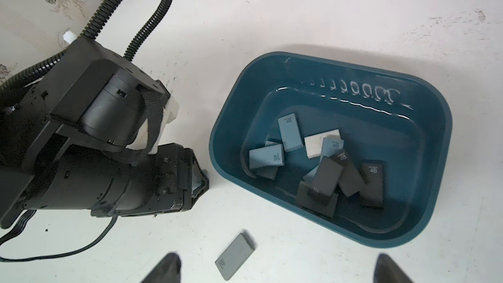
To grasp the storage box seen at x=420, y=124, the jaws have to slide right.
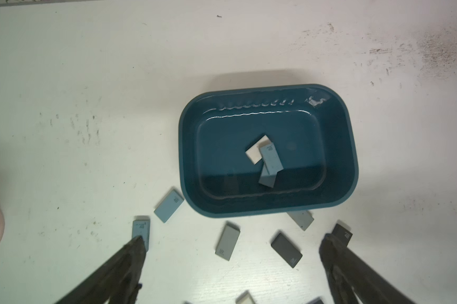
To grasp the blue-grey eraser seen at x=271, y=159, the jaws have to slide right.
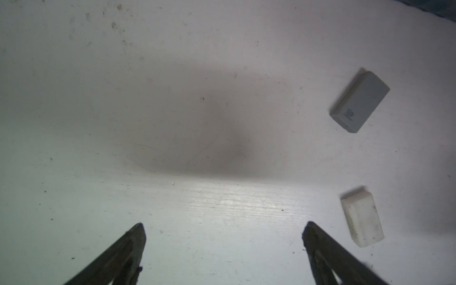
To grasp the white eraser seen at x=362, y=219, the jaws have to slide right.
